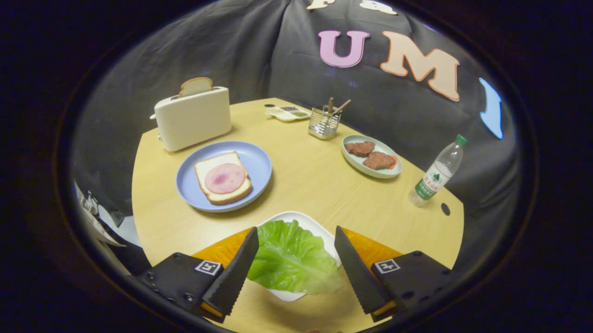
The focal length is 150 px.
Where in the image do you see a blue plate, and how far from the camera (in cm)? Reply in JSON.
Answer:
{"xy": [252, 159], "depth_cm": 34.3}

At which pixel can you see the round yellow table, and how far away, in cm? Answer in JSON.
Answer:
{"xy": [314, 180], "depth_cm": 34.7}

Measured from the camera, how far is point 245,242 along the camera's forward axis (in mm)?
105

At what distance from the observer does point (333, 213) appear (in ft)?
0.937

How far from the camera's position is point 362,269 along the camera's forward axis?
2.68 inches

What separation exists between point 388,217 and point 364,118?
1.783ft

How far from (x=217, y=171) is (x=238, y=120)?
35.0 centimetres

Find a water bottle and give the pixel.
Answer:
(438, 173)

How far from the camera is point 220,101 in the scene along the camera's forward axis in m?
0.331

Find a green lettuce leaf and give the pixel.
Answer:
(289, 256)

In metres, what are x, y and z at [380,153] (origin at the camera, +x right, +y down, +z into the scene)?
(0.249, -0.067, 0.427)

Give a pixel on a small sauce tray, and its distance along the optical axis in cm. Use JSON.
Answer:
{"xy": [287, 113], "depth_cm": 59.6}

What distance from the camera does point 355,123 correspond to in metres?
0.677

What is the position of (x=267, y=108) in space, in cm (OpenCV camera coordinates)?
(-16.1, -35.0, 66.0)

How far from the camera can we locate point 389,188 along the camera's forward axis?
351 mm

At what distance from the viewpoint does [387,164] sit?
39.8 cm

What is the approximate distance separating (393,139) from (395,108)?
165 millimetres

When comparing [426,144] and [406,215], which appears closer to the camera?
[406,215]

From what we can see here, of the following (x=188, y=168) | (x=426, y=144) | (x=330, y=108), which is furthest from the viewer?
(x=426, y=144)

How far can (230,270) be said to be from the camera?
65 millimetres

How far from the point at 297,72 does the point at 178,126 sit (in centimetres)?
73.0

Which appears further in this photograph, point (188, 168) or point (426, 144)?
point (426, 144)

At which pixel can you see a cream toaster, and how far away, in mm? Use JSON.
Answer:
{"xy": [192, 120], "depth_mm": 302}
